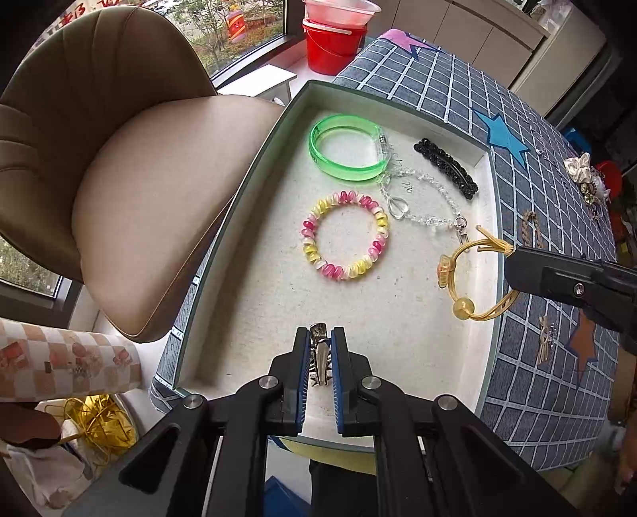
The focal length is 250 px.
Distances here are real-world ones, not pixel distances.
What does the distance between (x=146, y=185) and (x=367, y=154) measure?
0.357 m

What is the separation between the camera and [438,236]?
197 mm

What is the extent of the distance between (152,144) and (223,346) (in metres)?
0.432

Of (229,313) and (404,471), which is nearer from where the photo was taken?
(404,471)

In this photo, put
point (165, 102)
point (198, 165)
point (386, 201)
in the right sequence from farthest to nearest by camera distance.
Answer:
point (165, 102)
point (198, 165)
point (386, 201)

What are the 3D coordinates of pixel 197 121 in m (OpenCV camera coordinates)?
(-0.238, -0.289, 0.362)

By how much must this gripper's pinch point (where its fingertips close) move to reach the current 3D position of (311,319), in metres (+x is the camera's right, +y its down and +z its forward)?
(-0.006, -0.001, 0.040)

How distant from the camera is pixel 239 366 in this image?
15.9cm

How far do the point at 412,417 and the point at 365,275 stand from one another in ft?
0.416

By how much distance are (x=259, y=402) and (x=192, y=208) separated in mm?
323

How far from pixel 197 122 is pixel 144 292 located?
1.069ft

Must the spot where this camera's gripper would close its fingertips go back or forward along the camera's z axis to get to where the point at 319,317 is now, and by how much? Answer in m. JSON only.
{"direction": "forward", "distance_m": 0.040}

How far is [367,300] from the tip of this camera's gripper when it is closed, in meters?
0.059

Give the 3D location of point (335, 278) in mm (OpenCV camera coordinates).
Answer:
(11, 5, 178)

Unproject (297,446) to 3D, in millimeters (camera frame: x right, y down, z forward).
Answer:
(-17, 126, 144)

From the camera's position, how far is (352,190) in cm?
19.9

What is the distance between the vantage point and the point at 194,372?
14.3cm

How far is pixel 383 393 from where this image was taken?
74 millimetres

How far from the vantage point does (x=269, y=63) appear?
902mm

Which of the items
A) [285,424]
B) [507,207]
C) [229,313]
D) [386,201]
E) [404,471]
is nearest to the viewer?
[404,471]

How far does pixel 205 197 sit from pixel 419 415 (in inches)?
14.15

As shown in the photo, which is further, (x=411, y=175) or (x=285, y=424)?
(x=411, y=175)

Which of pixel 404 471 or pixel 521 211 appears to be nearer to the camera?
pixel 404 471

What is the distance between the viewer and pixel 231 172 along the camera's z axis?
1.095ft

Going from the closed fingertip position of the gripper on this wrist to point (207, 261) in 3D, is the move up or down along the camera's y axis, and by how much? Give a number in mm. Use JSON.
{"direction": "up", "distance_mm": 41}

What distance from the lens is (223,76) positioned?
757 mm

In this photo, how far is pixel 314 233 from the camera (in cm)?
18.6
